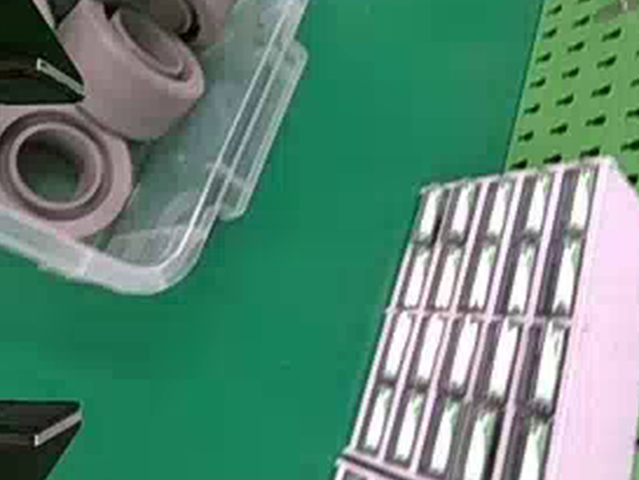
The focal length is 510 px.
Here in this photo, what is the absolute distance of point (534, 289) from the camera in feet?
1.515

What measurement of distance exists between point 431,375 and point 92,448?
0.311 m

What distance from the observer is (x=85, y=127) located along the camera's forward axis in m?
0.342

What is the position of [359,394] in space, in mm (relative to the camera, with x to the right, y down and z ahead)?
(44, 172, 558)

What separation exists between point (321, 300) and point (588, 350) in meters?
0.252

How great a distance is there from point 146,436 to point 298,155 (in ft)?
0.990

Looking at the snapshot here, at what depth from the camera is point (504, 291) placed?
48.9cm

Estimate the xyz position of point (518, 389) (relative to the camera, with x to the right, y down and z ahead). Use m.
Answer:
(0.169, 0.127, 0.427)

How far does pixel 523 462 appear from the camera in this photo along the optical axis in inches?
15.65

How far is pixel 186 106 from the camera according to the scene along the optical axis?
1.173 feet

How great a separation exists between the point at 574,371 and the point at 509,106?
0.487 meters

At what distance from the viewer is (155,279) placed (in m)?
0.279

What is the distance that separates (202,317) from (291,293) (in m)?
0.100

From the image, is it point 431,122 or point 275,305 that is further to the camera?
point 431,122

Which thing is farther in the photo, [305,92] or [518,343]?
[305,92]

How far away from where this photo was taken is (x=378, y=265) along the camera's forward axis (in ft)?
1.933

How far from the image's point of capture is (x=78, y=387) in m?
0.377

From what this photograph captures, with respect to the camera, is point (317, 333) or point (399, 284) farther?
point (399, 284)

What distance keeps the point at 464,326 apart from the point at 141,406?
0.306m

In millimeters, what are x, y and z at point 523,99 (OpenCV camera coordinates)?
(318, -219, 798)

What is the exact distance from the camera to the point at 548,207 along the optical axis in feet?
1.613

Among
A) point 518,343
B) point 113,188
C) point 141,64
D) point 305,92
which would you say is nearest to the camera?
point 141,64

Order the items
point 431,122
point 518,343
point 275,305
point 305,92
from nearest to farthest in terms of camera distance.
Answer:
point 518,343
point 275,305
point 305,92
point 431,122
